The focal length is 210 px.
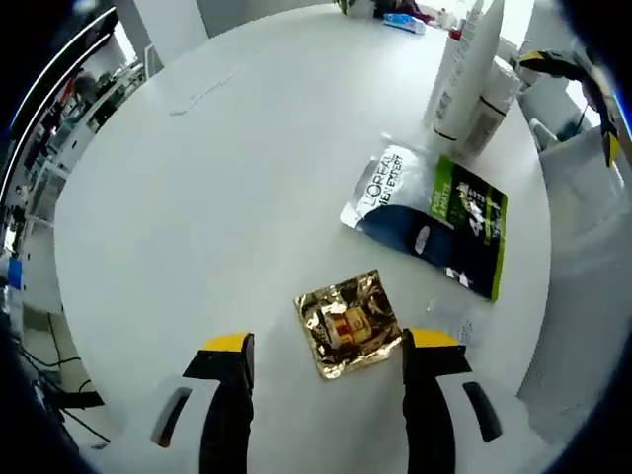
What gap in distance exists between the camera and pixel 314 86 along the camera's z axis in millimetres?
235

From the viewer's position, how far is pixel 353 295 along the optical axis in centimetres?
14.0

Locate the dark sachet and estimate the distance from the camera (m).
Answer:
[430,217], 0.154 m

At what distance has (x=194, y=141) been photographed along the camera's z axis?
21.0 centimetres

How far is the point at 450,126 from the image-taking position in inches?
5.48

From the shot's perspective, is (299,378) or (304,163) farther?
(304,163)

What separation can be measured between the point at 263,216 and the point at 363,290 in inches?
3.81

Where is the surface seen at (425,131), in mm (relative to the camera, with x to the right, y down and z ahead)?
(119, -120, 196)

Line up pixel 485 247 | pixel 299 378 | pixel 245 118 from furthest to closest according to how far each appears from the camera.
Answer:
pixel 245 118
pixel 485 247
pixel 299 378

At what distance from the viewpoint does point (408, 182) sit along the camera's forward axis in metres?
0.167

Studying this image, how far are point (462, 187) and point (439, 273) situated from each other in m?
0.091

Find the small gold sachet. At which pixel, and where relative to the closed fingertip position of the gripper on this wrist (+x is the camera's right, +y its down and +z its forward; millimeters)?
[348, 323], offset (21, 8, 9)

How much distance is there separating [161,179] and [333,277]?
229mm

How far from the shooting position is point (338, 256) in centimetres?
15.1

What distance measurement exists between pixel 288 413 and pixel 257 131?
26.5 cm

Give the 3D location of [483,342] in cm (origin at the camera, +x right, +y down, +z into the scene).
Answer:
(13.5, 8.7, 11.8)

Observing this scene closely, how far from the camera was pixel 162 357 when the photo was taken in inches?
4.81

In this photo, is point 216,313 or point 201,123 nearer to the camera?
point 216,313

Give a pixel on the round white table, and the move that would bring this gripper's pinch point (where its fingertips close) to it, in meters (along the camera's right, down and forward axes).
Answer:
(248,178), offset (-0.064, -0.105, 0.056)

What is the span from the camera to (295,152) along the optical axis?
18.8 centimetres
